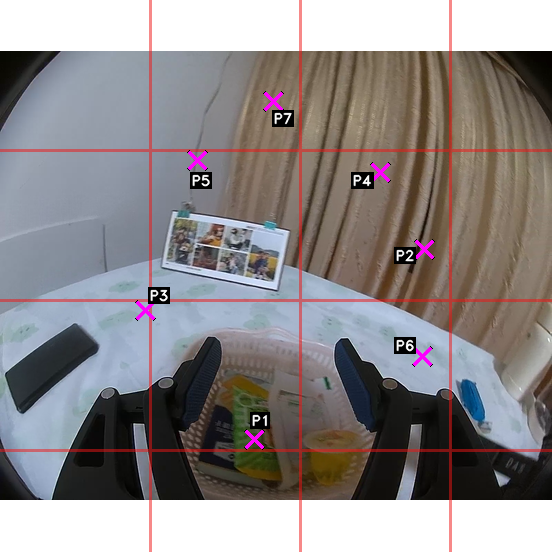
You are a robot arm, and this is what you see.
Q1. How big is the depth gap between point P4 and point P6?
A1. 16.7 inches

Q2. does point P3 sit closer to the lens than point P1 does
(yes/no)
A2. no

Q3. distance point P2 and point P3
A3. 38.5 inches

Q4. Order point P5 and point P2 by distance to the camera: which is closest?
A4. point P2

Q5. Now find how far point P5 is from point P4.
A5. 34.8 inches

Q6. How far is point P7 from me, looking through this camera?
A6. 33.1 inches

